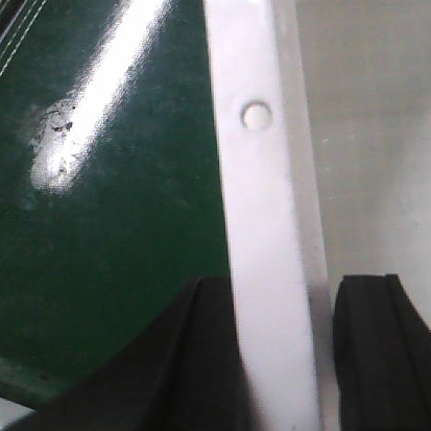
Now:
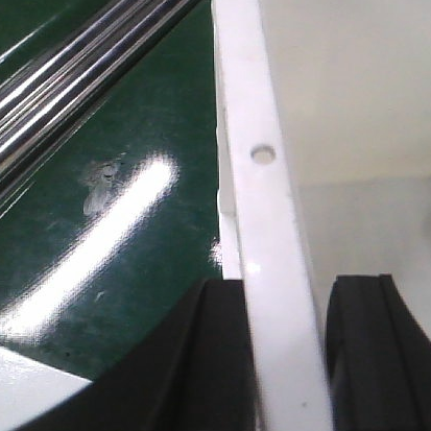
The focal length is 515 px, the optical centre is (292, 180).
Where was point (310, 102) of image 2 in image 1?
out of view
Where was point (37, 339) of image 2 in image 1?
[70, 185]
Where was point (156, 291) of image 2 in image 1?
[184, 135]
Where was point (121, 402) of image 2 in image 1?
on the gripper
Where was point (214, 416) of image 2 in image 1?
on the gripper
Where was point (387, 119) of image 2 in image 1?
out of view
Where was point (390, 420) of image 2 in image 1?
on the gripper
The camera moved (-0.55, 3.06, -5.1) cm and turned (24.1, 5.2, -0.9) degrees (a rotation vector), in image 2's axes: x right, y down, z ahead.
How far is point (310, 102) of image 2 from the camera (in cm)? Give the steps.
Match in image 1: out of view, so can't triangulate
Estimated depth ≈ 29.7 cm
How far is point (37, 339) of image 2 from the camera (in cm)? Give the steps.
Match in image 1: (70, 185)
Lens distortion: small
Corrected for the turn = (70, 185) rotated by (-24.1, -5.2, 0.9) degrees = (-17, 418)
Shift in y = 418 - 339 = 79 px
Pixels from centre = 418 - 180 = 238 px
Depth = (focal length × move down - pixels from centre × move ahead) / shift = (515 × 3.06 - 238 × (-5.1)) / 79 = (1575.9 - (-1213.8)) / 79 = 2789.7 / 79 = 35.3 cm
